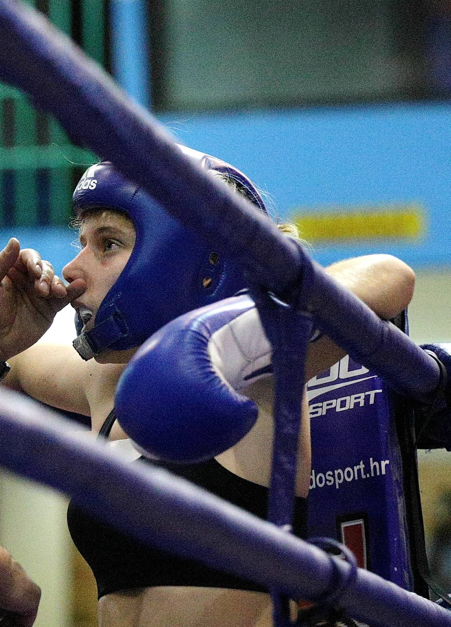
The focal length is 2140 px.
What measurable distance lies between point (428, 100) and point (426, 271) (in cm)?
96

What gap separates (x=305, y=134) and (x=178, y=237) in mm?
8650

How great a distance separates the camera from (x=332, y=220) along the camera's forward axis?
424 inches

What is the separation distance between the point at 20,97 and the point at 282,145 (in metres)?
1.42

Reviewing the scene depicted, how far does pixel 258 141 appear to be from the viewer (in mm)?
10926

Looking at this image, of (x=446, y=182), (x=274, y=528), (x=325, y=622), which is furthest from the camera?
(x=446, y=182)

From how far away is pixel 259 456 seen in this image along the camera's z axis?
221cm

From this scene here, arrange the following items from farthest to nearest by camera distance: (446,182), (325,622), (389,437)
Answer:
(446,182) > (389,437) > (325,622)

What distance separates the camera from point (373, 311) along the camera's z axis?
1.95 metres

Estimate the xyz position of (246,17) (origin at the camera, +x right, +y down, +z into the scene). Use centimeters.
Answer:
(12, -166, 1201)

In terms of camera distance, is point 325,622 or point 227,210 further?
point 325,622

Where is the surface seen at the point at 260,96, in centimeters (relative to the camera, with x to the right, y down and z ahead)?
(19, -116, 1151)

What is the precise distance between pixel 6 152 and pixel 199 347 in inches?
386

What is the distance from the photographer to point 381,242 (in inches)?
419

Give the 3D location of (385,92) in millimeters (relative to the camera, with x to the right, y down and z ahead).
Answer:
(857, -1182, 11470)

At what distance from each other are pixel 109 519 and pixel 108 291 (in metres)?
1.27

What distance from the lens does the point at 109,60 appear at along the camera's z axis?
11.9 meters

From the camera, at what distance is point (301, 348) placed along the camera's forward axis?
1.55m

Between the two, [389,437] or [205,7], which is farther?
[205,7]

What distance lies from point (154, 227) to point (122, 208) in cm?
6

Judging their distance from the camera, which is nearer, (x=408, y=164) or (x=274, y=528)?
(x=274, y=528)

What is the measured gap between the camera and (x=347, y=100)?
11190 millimetres

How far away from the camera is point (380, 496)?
2482 millimetres
